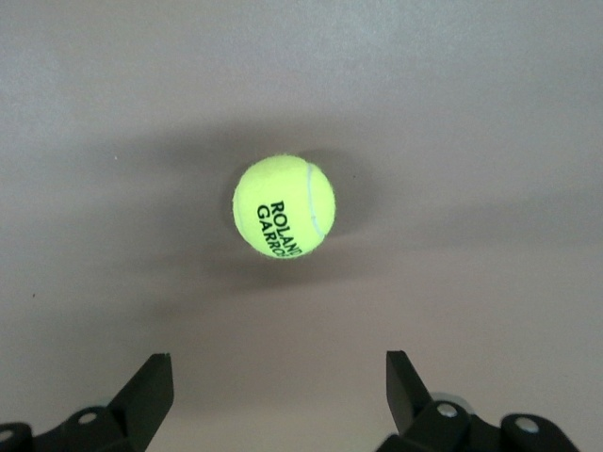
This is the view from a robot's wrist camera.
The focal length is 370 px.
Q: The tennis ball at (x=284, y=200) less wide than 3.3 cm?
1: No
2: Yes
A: 1
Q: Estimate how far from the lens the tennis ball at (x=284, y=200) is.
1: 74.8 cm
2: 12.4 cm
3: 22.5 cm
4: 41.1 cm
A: 3
